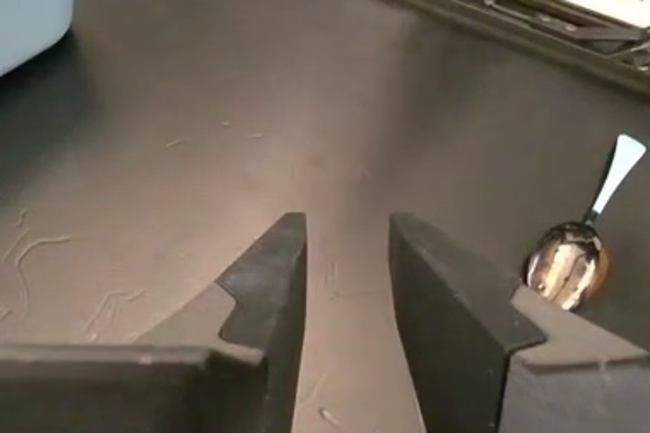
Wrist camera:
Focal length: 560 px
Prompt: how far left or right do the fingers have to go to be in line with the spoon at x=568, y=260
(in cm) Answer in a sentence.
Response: Lining my fingers up with the spoon at x=568, y=260 takes a sideways move of 12.8 cm right.

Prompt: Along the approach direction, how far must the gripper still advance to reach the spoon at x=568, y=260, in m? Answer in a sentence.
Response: Measured along the approach axis, the fingertips are short of the spoon at x=568, y=260 by 0.145 m.

